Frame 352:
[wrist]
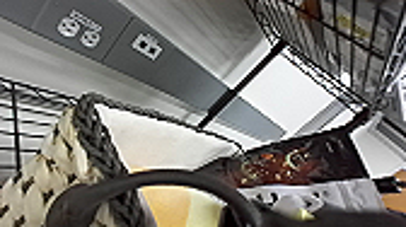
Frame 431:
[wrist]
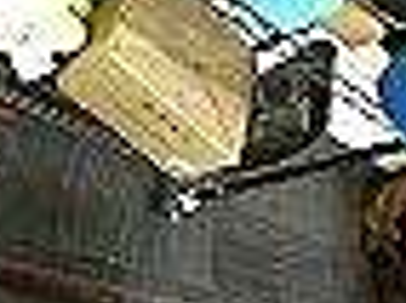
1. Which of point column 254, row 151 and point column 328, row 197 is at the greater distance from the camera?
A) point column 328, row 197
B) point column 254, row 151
A) point column 328, row 197
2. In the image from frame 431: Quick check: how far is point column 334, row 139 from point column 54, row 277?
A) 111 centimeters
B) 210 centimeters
A) 111 centimeters
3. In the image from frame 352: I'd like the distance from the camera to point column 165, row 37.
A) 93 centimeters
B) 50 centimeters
B) 50 centimeters
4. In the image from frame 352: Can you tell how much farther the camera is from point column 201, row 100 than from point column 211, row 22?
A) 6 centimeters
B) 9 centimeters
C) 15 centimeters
C) 15 centimeters
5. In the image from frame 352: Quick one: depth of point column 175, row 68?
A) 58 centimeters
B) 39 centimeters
A) 58 centimeters
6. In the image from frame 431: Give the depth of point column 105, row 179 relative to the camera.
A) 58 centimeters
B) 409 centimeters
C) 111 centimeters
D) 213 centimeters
C) 111 centimeters
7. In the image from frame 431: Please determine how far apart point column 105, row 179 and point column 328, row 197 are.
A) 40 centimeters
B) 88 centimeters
B) 88 centimeters
